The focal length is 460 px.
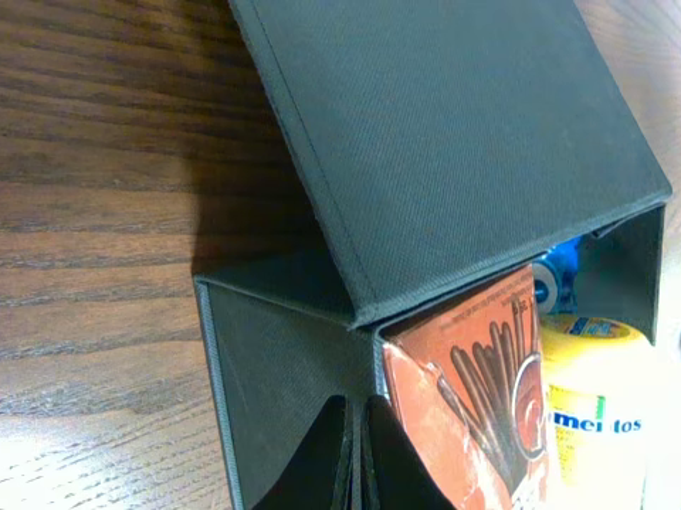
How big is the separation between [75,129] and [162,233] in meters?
0.04

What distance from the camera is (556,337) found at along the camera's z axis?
0.644 feet

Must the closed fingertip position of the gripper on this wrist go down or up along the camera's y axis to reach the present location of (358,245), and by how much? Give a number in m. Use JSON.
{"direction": "up", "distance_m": 0.036}

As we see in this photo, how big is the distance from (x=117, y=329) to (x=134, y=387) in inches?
0.77

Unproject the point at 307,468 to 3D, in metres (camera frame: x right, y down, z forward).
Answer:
(-0.005, 0.029, 0.064)

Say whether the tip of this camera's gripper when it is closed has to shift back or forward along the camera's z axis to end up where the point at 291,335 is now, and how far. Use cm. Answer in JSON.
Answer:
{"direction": "forward", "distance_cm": 2.2}

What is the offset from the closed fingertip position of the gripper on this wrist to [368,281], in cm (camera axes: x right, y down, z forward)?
(0.4, -2.9, -0.5)

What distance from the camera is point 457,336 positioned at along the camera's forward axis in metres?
0.12

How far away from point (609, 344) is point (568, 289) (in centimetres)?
4.6

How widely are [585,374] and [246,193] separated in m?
0.15

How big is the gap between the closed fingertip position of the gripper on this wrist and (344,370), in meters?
0.01

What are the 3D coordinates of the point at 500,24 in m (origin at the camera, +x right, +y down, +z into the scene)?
(0.057, -0.082, 0.161)

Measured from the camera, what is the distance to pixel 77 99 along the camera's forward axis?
0.405 ft

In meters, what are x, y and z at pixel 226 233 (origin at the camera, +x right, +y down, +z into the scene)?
(-0.038, -0.007, 0.155)

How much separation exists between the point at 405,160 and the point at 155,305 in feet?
0.29

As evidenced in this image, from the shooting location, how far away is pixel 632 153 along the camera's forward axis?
19.2cm

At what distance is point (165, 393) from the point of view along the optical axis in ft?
0.48

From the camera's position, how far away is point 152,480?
14.9 centimetres

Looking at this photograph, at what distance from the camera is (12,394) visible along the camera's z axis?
12.1 centimetres

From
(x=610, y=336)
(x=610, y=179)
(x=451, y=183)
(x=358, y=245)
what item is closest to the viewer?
(x=358, y=245)

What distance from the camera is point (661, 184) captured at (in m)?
0.20

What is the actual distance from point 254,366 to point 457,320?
0.197 ft

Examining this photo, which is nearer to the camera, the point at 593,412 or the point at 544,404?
the point at 544,404

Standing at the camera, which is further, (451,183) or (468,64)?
(468,64)

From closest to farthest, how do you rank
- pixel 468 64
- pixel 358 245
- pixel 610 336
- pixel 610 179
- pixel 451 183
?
pixel 358 245, pixel 451 183, pixel 468 64, pixel 610 179, pixel 610 336

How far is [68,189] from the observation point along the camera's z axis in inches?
4.89

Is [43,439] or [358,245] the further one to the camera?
[43,439]
